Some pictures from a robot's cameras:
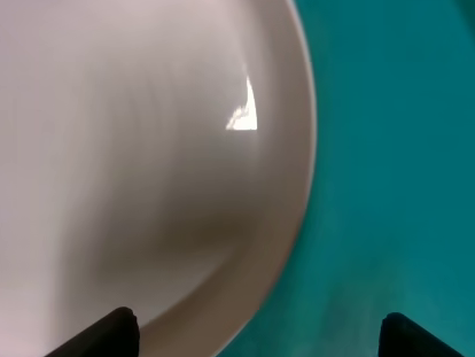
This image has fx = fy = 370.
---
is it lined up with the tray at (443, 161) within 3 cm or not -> No
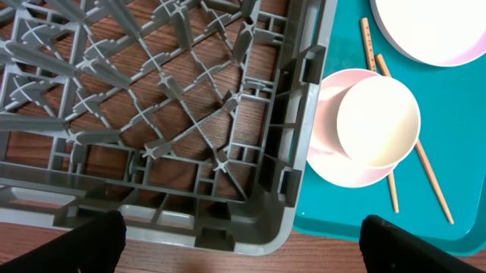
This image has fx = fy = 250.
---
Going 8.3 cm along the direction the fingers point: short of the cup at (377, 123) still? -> Yes
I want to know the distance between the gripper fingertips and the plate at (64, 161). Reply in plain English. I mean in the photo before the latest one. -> approx 8.3 cm
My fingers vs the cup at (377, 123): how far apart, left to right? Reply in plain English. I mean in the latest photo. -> About 11.4 cm to the right, I think.
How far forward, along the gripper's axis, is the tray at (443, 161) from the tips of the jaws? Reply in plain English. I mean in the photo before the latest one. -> About 5.5 cm along the axis.
